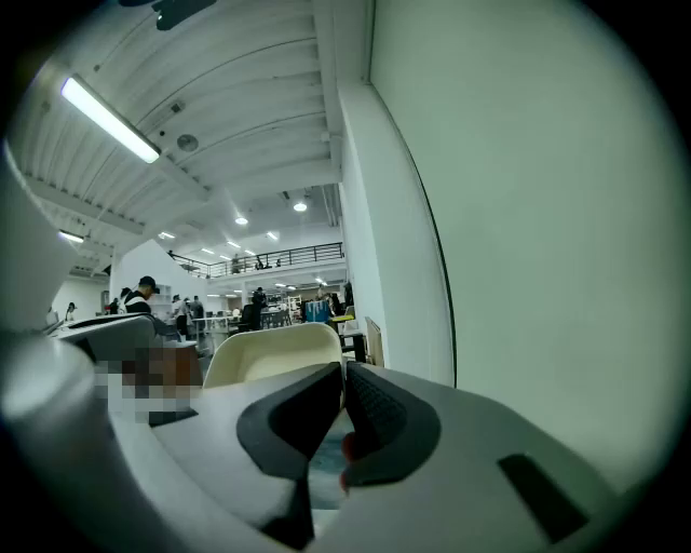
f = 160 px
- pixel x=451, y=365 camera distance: 50 cm
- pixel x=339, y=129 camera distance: 133 cm
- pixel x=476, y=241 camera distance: 37 cm
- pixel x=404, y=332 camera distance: 52 cm
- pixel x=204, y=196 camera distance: 181 cm
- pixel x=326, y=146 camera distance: 168 cm
